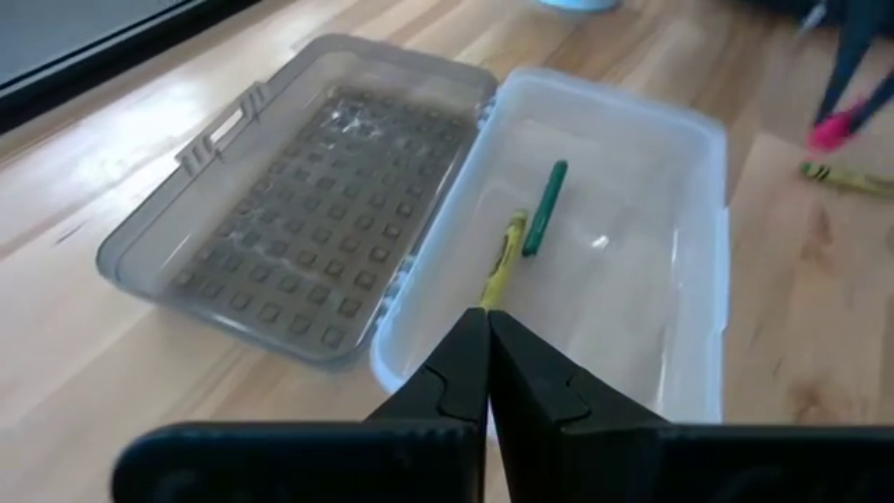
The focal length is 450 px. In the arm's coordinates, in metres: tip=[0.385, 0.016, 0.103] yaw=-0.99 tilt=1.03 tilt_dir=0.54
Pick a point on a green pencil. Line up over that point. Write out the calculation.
Green pencil: at (544, 207)
Going straight down, the gripper lands at: (458, 453)
Error right in the image ≈ 0.049 m
Error up in the image ≈ 0.131 m
Image right, in the arm's axes = (cos(yaw), sin(yaw)) = (cos(-0.99), sin(-0.99)) = (0.549, -0.836)
Image up, in the arm's axes = (-sin(yaw), cos(yaw)) = (0.836, 0.549)
Move = error right × image right + error up × image up = 0.049 × (0.549, -0.836) + 0.131 × (0.836, 0.549) = (0.136, 0.031) m
Target = tip + move = (0.385, 0.016) + (0.136, 0.031) = (0.521, 0.047) m
Length of the move = √(0.136² + 0.031²) = 0.139 m
Already lined up (within 0.02 m)? 0.139 ≥ 0.02, so no
